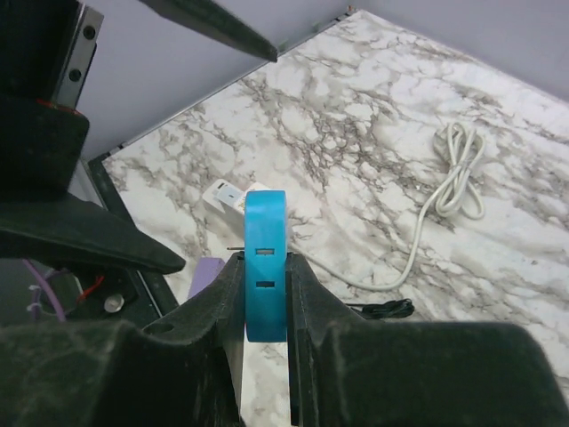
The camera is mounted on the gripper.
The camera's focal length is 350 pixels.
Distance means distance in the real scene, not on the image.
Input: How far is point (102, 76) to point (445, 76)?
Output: 66.0 cm.
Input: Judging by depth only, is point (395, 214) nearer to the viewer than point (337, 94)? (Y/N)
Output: Y.
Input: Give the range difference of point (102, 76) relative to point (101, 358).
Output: 62.0 cm.
